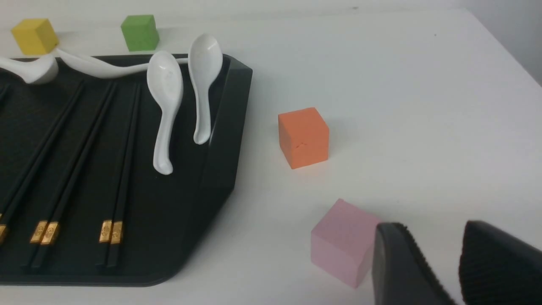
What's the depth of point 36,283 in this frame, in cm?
Roughly 24.1 cm.
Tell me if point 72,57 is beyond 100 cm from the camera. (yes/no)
No.
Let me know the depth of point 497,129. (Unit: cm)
Roughly 33.4 cm.
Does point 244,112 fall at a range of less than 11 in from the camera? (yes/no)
No.
